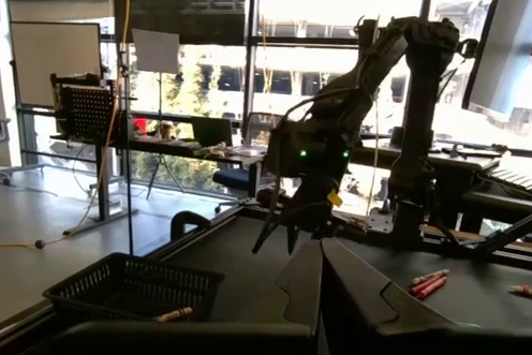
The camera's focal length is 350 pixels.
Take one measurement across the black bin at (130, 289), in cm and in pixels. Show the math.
Real size: about 17.5 cm
Opposite edges: (47, 289), (219, 285)
Size in the image = sqrt((219 - 47)^2 + (289 - 285)^2) = 172 px
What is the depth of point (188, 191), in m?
3.66
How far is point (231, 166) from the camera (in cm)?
306.4
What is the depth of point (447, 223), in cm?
99.5
